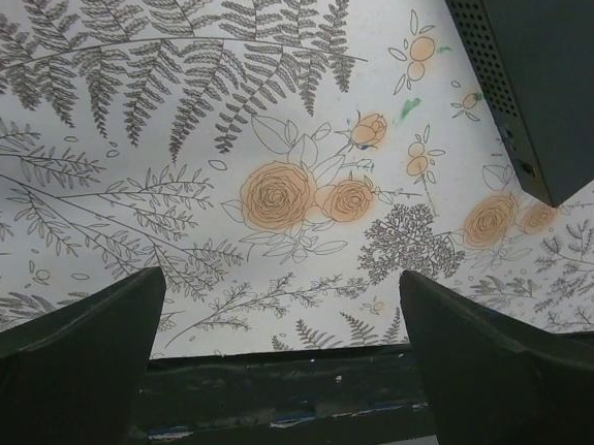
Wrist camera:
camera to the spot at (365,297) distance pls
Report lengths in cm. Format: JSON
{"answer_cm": 26.7}
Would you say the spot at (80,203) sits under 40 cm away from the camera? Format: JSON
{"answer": true}
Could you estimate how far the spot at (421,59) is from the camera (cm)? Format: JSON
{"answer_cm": 19.4}
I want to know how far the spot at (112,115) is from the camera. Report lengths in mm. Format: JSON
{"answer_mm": 165}
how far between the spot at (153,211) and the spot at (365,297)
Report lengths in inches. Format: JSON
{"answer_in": 5.8}
